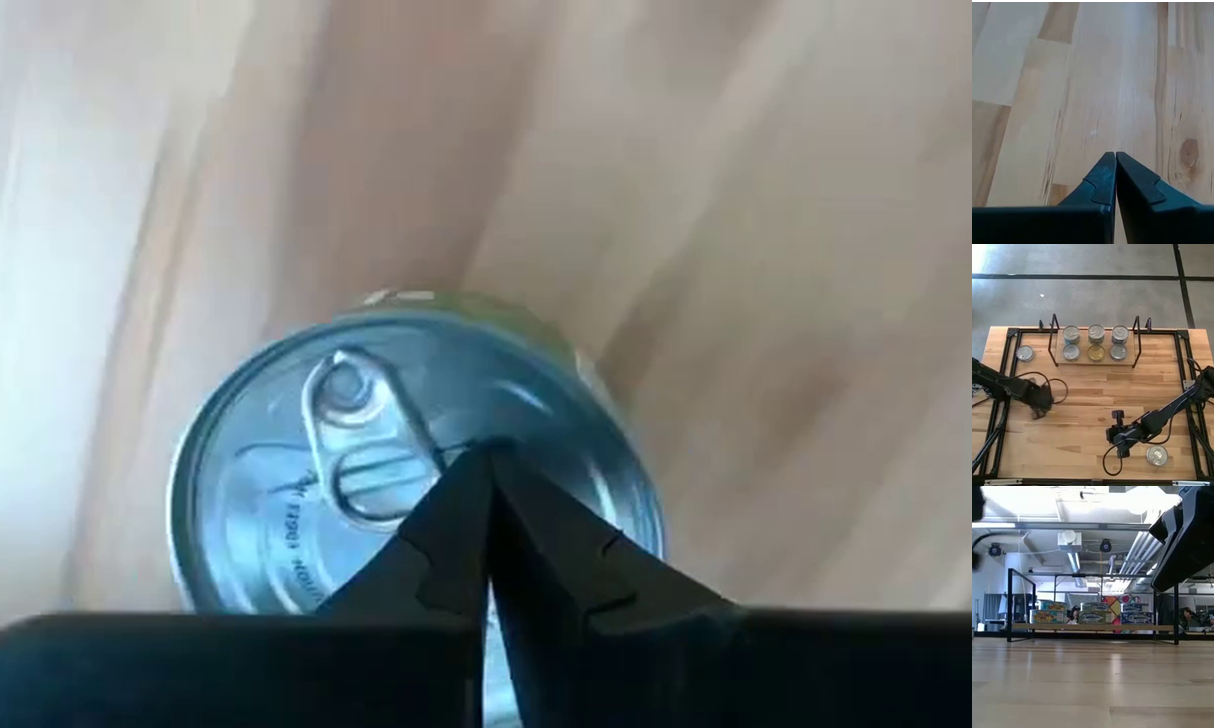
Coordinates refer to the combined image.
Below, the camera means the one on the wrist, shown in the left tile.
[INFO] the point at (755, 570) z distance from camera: 14.0 centimeters.
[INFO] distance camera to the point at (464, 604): 5.9 centimeters.
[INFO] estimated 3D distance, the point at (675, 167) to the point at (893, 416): 6.2 centimeters.
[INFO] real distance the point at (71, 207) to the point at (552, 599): 12.2 centimeters.
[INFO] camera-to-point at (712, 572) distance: 14.1 centimeters.
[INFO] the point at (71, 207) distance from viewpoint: 12.7 centimeters.
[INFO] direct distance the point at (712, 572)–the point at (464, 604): 9.8 centimeters.
